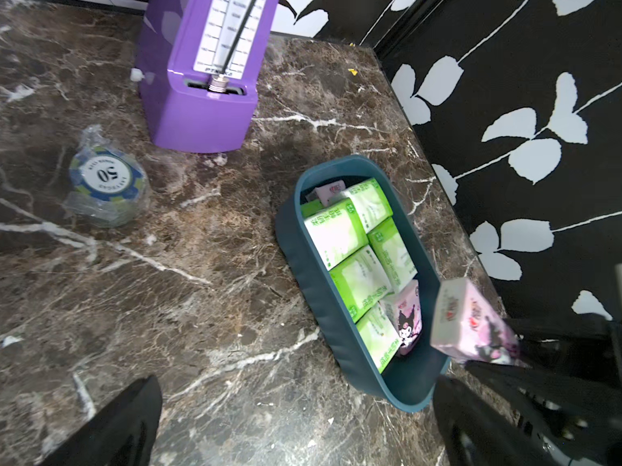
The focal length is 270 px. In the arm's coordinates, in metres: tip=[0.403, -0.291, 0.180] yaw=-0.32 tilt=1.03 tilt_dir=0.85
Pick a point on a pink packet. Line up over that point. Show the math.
Pink packet: at (470, 331)
Going straight down, the gripper lands at: (191, 382)
Error right in the image: about 0.137 m
Error up in the image: about 0.028 m
Image right, in the arm's axes = (cos(yaw), sin(yaw)) = (cos(-0.32), sin(-0.32)) = (0.949, -0.315)
Image up, in the arm's axes = (-sin(yaw), cos(yaw)) = (0.315, 0.949)
Move = error right * image right + error up * image up = 0.137 * (0.949, -0.315) + 0.028 * (0.315, 0.949) = (0.139, -0.017) m
New position = tip + move = (0.403, -0.291) + (0.139, -0.017) = (0.542, -0.308) m
Length of the move = sqrt(0.139^2 + (-0.017)^2) = 0.140 m
Lined up before moving (within 0.02 m)? 0.140 >= 0.02, so no
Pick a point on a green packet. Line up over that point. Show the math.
Green packet: at (359, 276)
Going straight down, the gripper lands at: (191, 382)
Error right in the image: about 0.132 m
Error up in the image: about 0.087 m
Image right, in the arm's axes = (cos(yaw), sin(yaw)) = (cos(-0.32), sin(-0.32)) = (0.949, -0.315)
Image up, in the arm's axes = (-sin(yaw), cos(yaw)) = (0.315, 0.949)
Move = error right * image right + error up * image up = 0.132 * (0.949, -0.315) + 0.087 * (0.315, 0.949) = (0.153, 0.041) m
New position = tip + move = (0.403, -0.291) + (0.153, 0.041) = (0.556, -0.250) m
Length of the move = sqrt(0.153^2 + 0.041^2) = 0.158 m
Lined up before moving (within 0.02 m)? 0.158 >= 0.02, so no
